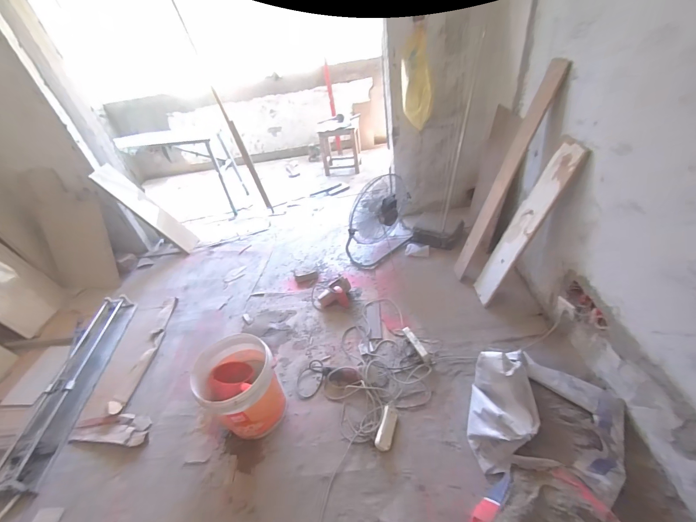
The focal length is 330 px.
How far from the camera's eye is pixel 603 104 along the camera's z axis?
1.019 m

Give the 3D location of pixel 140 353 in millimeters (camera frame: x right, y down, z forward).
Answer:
(-1042, 464, 1638)

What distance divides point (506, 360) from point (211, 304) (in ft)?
5.066

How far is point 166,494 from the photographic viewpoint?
1209mm

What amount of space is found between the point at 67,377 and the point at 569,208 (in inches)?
89.37

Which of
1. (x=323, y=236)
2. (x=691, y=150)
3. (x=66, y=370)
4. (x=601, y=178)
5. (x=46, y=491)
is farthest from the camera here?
(x=323, y=236)

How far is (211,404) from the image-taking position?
1.137 m

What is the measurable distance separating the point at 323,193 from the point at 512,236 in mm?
1513

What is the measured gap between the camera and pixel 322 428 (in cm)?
133.0

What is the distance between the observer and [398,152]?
1.918 meters

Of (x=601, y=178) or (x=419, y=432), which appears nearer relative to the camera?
(x=601, y=178)

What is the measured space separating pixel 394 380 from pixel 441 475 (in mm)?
370

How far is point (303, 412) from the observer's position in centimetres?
139.3

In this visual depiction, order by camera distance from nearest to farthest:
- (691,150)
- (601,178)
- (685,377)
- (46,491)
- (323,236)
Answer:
(691,150), (685,377), (601,178), (46,491), (323,236)

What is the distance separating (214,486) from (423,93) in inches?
74.63

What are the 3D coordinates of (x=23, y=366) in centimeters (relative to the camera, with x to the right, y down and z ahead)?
(-165.2, 53.6, 166.4)

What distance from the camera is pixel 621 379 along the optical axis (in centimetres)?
112.5

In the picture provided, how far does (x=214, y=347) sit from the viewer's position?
1.266 m

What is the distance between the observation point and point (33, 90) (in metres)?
1.698

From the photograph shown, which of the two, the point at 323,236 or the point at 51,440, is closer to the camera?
the point at 51,440

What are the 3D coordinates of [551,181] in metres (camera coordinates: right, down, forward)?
(0.770, -0.299, 1.233)

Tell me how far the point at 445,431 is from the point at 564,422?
0.406 meters

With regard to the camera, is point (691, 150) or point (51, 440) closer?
point (691, 150)
